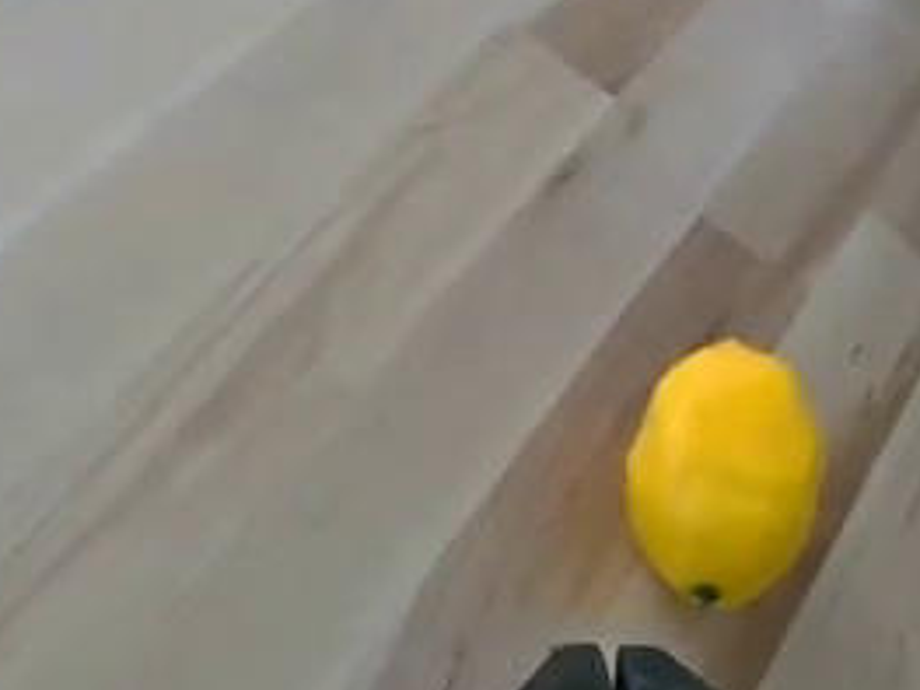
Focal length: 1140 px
What would you say the width of the lemon at (722, 471) is, in m? Answer in JSON.
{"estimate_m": 0.047}
